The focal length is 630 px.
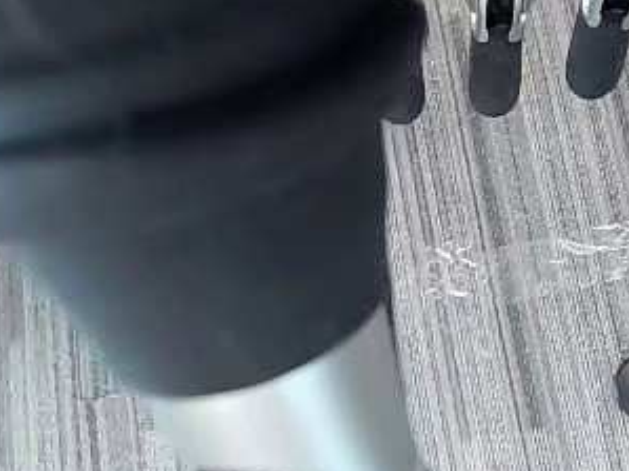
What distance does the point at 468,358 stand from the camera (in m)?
0.592

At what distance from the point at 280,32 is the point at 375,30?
11 mm

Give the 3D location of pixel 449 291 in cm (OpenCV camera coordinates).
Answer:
(13.1, 5.4, 60.9)

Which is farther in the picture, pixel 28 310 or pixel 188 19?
pixel 28 310

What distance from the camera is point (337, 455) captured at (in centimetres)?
6.5

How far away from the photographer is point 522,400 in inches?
22.18

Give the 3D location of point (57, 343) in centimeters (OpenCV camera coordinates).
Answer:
(-29.2, 12.7, 80.0)

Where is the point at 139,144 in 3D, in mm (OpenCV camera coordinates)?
(-11, -6, 45)

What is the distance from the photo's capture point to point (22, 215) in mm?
49

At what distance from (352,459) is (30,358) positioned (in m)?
0.829

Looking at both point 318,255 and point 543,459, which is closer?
point 318,255

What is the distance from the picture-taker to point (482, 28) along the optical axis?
16.3 centimetres

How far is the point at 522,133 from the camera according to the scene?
0.601 m

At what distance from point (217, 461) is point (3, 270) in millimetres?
879

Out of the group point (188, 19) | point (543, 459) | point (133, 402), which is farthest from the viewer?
point (133, 402)

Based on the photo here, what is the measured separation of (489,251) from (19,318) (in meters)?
0.572

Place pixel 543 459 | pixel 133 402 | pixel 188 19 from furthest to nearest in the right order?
pixel 133 402
pixel 543 459
pixel 188 19

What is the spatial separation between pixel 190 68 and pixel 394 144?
62.8cm

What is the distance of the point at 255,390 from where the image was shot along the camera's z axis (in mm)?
56

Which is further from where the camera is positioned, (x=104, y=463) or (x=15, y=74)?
(x=104, y=463)

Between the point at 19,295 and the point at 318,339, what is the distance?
33.89 inches

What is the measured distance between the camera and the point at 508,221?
0.594 meters

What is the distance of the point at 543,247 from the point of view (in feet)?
1.887
